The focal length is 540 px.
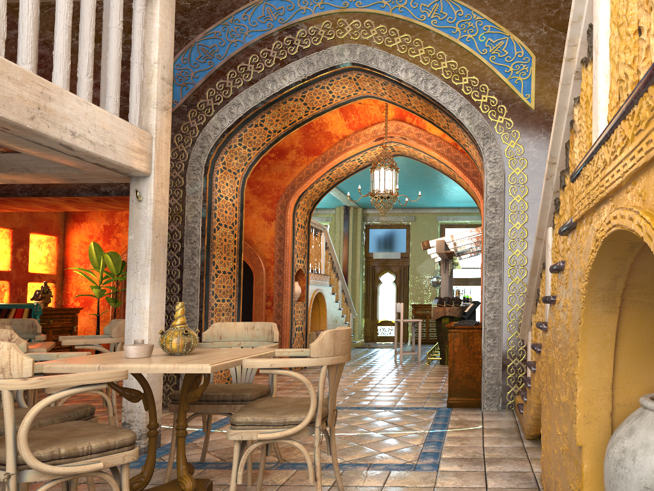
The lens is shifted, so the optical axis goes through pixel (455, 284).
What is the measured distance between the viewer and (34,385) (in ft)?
7.92

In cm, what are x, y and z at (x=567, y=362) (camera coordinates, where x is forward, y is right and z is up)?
(292, 59, -42)

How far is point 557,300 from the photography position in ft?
10.8

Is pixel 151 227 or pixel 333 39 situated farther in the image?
pixel 333 39

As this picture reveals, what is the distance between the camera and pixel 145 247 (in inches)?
191

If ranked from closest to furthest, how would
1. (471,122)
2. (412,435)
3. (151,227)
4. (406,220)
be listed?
(151,227)
(412,435)
(471,122)
(406,220)

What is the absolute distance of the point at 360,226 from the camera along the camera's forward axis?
17.7m

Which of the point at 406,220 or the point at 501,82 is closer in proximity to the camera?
the point at 501,82

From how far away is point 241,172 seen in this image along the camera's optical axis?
311 inches

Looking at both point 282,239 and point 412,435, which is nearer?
point 412,435

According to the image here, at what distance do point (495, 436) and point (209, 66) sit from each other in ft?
19.5

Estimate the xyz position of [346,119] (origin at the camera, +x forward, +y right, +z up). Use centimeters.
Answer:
(1004, -211, 304)

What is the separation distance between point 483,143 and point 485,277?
66.3 inches

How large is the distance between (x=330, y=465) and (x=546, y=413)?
1.90m

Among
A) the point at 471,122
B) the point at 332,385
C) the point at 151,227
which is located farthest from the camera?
the point at 471,122

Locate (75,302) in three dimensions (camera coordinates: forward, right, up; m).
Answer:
(10.32, -7.25, -0.34)

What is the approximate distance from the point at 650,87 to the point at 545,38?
6.05m

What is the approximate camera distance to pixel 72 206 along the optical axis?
308 inches

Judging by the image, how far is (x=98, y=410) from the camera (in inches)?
267

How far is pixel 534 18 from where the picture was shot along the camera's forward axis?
22.8 ft

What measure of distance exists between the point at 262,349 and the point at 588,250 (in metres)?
2.54

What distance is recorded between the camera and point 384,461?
458cm

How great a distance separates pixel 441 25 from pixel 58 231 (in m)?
8.29
